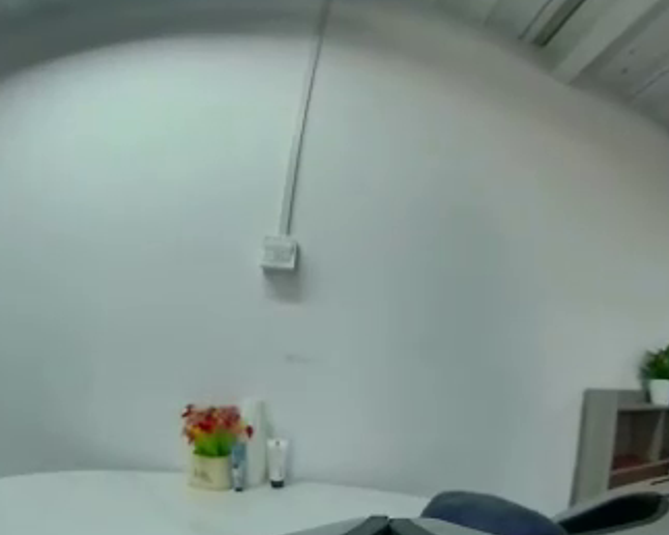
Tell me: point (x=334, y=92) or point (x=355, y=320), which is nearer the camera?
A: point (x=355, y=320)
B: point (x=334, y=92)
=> A
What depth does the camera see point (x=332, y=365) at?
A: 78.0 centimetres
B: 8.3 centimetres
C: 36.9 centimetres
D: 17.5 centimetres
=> A
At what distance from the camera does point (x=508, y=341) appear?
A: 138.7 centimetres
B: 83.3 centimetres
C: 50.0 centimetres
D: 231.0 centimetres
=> B
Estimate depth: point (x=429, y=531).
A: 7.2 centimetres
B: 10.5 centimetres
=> A
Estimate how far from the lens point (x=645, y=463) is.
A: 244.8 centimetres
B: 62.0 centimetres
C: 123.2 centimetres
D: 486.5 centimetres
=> B
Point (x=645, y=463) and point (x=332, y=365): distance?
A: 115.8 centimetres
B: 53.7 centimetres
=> A
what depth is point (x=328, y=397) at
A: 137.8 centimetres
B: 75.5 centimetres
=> B
